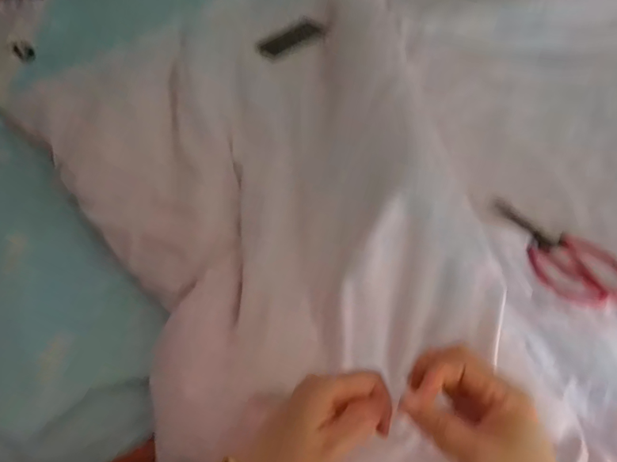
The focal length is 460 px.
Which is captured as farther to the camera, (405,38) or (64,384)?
(405,38)

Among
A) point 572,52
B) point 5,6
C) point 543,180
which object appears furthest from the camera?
point 5,6

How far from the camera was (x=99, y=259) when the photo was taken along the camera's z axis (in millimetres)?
618

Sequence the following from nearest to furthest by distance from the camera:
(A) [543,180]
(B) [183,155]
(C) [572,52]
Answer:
1. (A) [543,180]
2. (B) [183,155]
3. (C) [572,52]

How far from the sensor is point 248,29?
0.971 m

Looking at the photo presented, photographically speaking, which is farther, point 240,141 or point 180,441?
point 240,141

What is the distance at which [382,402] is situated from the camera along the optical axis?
1.077 ft

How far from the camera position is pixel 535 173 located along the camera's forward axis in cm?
62.6

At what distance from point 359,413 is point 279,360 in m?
0.127

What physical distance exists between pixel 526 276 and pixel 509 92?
0.393m

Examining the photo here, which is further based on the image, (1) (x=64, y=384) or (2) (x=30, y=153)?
(2) (x=30, y=153)

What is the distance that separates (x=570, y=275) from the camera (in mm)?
491

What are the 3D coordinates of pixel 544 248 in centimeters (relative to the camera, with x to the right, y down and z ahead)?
(26.9, 2.0, 52.3)

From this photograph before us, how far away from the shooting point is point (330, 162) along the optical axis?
2.158 feet

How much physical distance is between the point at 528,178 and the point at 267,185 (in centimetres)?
35.3

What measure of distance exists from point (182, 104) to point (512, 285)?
1.980 ft

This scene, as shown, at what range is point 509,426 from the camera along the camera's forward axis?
0.284 meters

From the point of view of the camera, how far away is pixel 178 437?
1.300 ft

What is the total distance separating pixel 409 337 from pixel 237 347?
0.553ft

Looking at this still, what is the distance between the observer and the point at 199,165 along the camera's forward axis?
0.677 metres

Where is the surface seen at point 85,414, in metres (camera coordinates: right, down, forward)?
(-0.222, 0.182, 0.456)

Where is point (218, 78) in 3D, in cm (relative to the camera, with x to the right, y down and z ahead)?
(-17.1, -28.9, 86.9)

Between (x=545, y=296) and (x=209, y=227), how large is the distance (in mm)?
396
